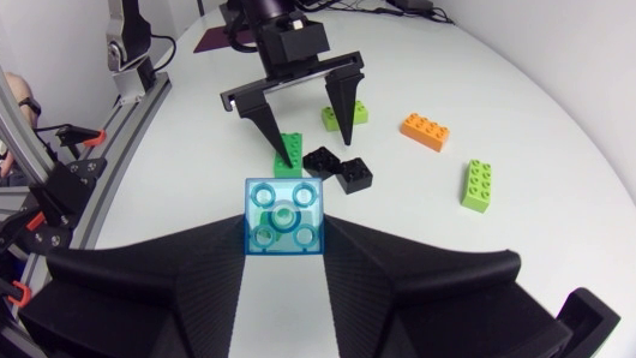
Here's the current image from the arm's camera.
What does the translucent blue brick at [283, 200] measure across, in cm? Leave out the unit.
3.0
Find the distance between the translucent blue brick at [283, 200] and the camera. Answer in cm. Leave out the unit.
10.8
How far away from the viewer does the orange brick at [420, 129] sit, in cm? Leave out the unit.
33.5
